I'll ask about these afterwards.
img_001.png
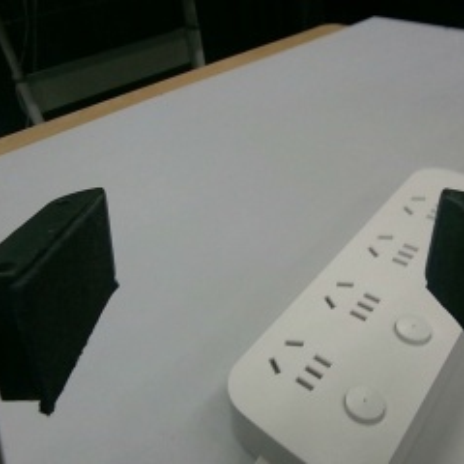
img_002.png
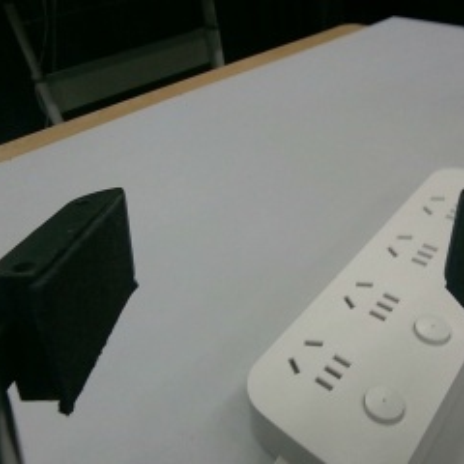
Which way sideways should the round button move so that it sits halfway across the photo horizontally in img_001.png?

Left.

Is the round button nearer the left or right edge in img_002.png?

Right.

